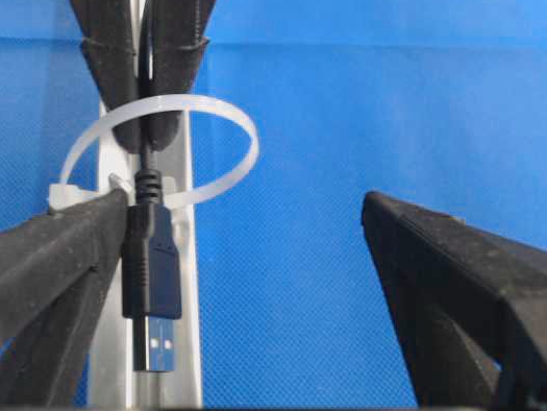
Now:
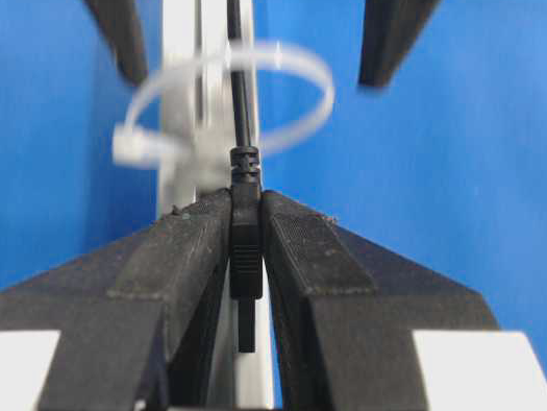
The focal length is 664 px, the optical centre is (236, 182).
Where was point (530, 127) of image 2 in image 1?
[461, 170]
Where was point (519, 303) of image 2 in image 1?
hidden
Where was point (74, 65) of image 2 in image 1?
[21, 128]
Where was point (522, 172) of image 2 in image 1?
[454, 212]
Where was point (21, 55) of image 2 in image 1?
out of view
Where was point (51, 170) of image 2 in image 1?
out of view
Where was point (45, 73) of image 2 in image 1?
out of view
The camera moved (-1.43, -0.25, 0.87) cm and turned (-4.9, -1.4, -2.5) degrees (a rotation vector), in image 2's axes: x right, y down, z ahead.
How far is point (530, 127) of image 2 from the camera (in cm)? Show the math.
Match in image 1: (461, 170)
Lens distortion: small
Without the rotation = (461, 170) rotated by (4.9, 1.4, 2.5) degrees = (482, 123)
Disparity in x = 482 − 530 = -48 px
Pixels from centre = 482 − 236 = 246 px
Depth = (focal length × move right − pixels from centre × move ahead) ÷ disparity = (664 × (-1.43) − 246 × 0.87) ÷ (-48) = (-949.52 − 214.02) ÷ (-48) = -1163.54 ÷ (-48) = 24.2 cm
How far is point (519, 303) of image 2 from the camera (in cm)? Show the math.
Match in image 1: hidden, so can't triangulate
Depth ≈ 20.4 cm
